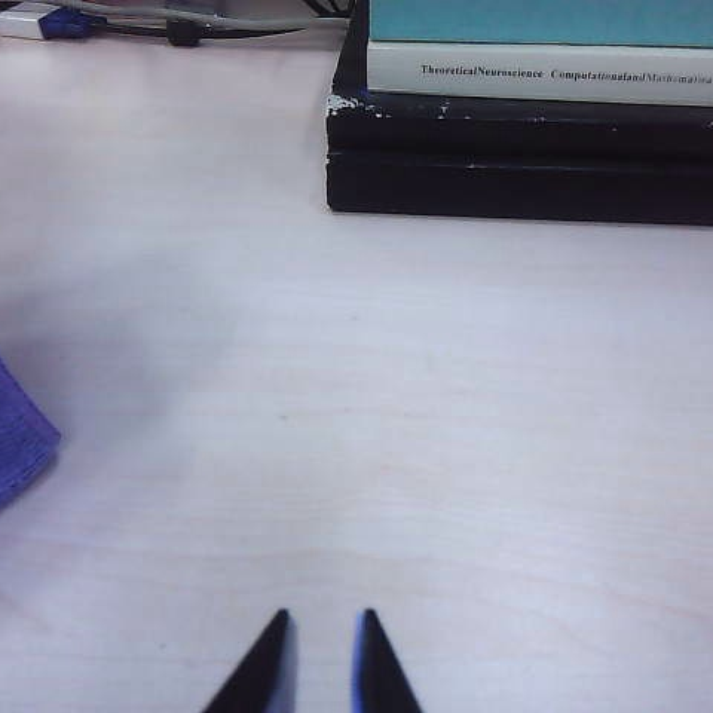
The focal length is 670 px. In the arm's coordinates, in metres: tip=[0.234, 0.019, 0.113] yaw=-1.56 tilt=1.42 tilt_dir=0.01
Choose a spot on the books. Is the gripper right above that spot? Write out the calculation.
Books: pixel (587, 135)
Where the gripper would land: below the image
Error right in the image ≈ 0.098 m
Error up in the image ≈ 0.271 m
Image right, in the arm's axes = (cos(yaw), sin(yaw)) = (cos(-1.56), sin(-1.56)) = (0.011, -1.000)
Image up, in the arm's axes = (-sin(yaw), cos(yaw)) = (1.000, 0.011)
Move = error right × image right + error up × image up = 0.098 × (0.011, -1.000) + 0.271 × (1.000, 0.011) = (0.272, -0.095) m
Target = tip + move = (0.234, 0.019) + (0.272, -0.095) = (0.506, -0.076) m
Length of the move = √(0.272² + (-0.095)²) = 0.288 m
Lined up (within 0.02 m)? 0.288 ≥ 0.02, so no
